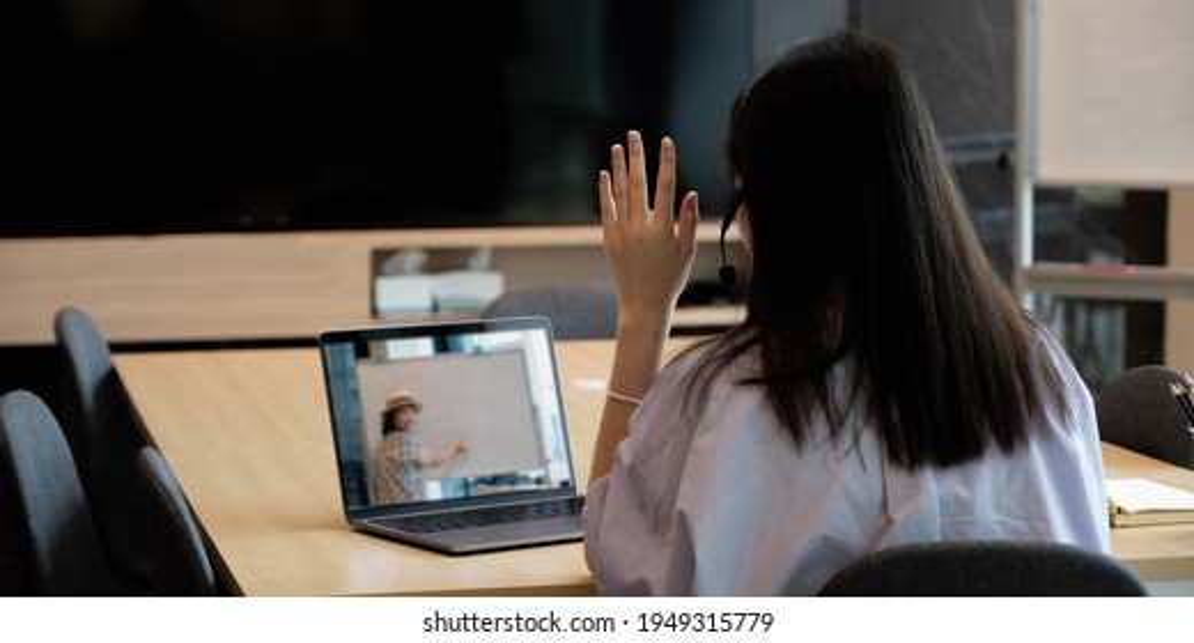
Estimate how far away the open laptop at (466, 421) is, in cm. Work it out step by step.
Edge pixels: (332, 437), (569, 437)
True size ≈ 28.7 cm
Size in pixels = 569 - 332 = 237 px
Focal length ≈ 1900 px
Depth = focal length * true size / size in pixels = 1900 * 28.7 / 237 = 230.1 cm
